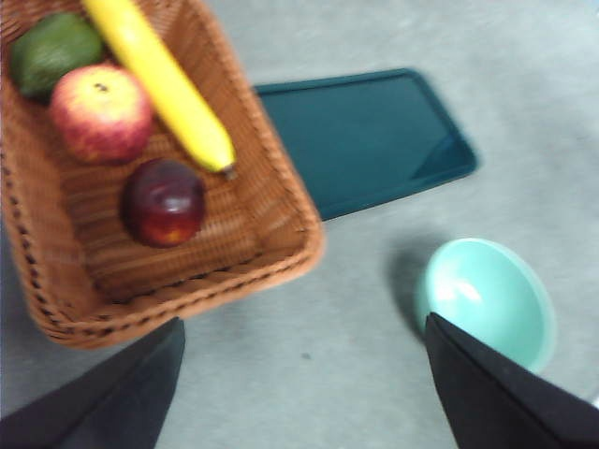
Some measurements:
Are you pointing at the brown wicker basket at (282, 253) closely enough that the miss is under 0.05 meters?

No

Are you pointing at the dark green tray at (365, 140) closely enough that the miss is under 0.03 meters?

No

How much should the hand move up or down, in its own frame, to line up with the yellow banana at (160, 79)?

The TCP, moving up or down in the gripper's frame to center on the yellow banana at (160, 79), needs to go 61 millimeters up.

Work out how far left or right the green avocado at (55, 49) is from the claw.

It's 191 millimeters left.

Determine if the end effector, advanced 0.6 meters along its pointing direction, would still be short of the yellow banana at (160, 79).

No

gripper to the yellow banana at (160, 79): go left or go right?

Should be left.

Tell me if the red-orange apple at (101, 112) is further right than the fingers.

No

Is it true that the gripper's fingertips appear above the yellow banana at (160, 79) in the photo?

No.

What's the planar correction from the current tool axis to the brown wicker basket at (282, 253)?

The gripper should go 20 millimeters left and 65 millimeters down.

